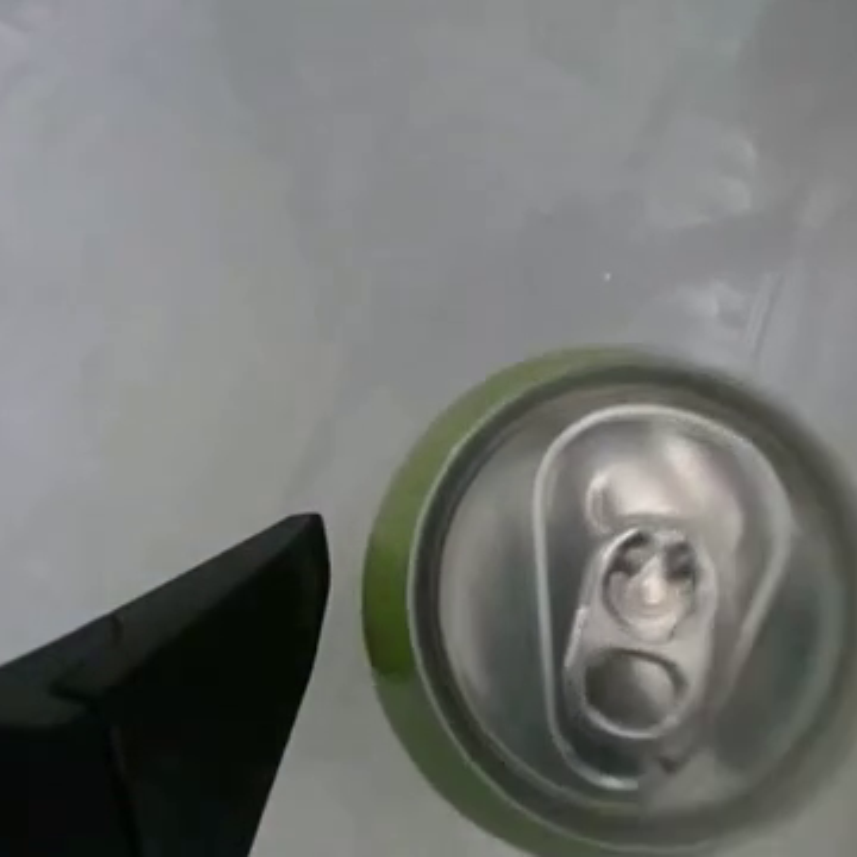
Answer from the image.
**Question:** Is the can at (x=627, y=584) less than 2 in away from the gripper tips or not?
**Answer:** yes

